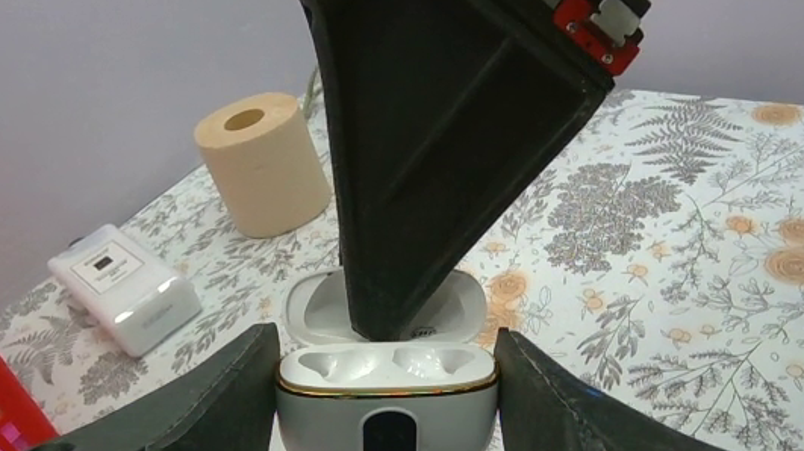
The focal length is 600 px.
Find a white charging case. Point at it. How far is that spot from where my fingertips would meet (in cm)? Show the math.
Where the fingertips would meet: pixel (388, 342), depth: about 14.9 cm
White charging case: pixel (370, 412), depth: about 13.1 cm
Forward = object depth - fingertip depth = 13.1 - 14.9 = -1.8 cm
Right of the fingertips: about -0.4 cm
Down from the fingertips: about 1.3 cm
Distance = sqrt(forward^2 + right^2 + down^2) = sqrt((-1.8)^2 + (-0.4)^2 + 1.3^2) = 2.3 cm
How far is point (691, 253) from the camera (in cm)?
45.1
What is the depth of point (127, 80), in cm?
68.9
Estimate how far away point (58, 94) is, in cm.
63.5
